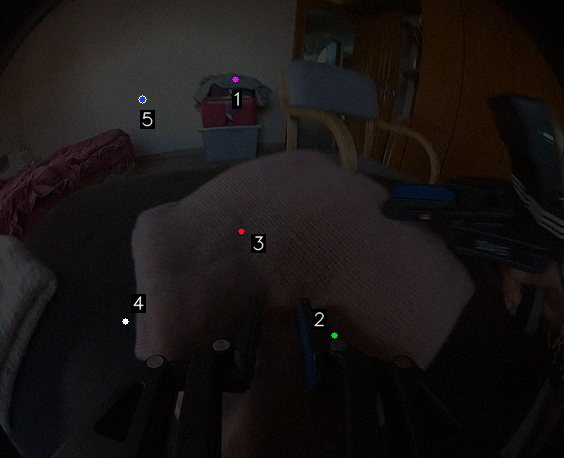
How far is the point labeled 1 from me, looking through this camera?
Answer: 59.3 inches.
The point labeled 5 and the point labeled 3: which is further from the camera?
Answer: The point labeled 5.
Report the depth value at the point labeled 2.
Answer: 3.1 inches.
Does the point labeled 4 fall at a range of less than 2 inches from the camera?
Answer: No.
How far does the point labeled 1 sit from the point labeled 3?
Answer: 80.8 inches.
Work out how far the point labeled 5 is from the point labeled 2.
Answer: 106.6 inches.
